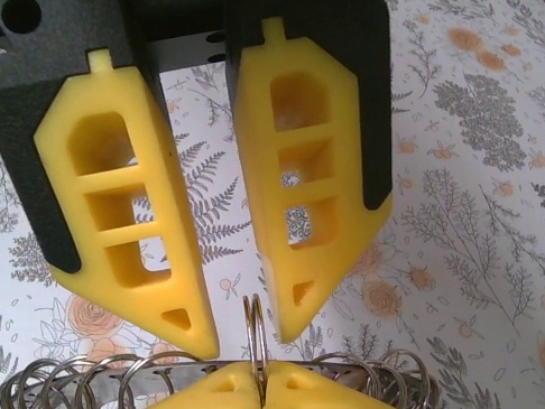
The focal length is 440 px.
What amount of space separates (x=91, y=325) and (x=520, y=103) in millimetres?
463

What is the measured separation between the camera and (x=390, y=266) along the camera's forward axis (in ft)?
1.127

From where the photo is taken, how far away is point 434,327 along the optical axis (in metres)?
0.320

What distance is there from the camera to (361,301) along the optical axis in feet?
1.062

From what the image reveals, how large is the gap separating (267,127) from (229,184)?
0.288m

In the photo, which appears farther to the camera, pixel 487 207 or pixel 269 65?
pixel 487 207

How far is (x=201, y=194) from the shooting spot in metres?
0.357

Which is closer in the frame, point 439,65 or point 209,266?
point 209,266

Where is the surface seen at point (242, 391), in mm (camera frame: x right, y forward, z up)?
(-5, 75, -33)

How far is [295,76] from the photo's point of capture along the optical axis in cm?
7.9

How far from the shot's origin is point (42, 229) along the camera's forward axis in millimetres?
77

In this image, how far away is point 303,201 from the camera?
8.5 cm

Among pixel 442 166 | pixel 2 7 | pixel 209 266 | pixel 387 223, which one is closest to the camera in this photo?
pixel 2 7

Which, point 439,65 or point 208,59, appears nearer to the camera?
point 208,59

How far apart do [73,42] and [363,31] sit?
4.9 centimetres

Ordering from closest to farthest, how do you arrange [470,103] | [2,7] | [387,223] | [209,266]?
[2,7], [209,266], [387,223], [470,103]

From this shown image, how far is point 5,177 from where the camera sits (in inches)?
13.44

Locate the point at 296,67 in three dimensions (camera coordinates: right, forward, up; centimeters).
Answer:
(0.4, 7.8, 2.4)

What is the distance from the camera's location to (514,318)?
33.3 cm

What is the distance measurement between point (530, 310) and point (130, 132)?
0.357 m

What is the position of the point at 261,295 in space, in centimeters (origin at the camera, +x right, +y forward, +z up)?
(-0.8, 31.7, -6.6)

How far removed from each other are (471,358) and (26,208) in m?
0.319

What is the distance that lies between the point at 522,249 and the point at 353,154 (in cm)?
34.5
